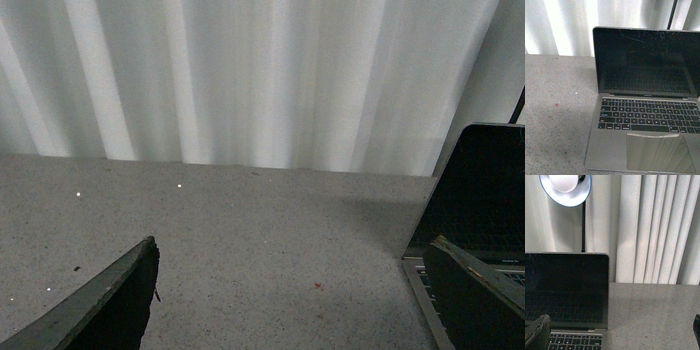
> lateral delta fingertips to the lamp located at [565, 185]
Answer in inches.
Left: 3.5 inches.
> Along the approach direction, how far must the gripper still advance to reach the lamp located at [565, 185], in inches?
13.0 inches.
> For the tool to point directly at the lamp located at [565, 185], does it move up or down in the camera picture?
Up.
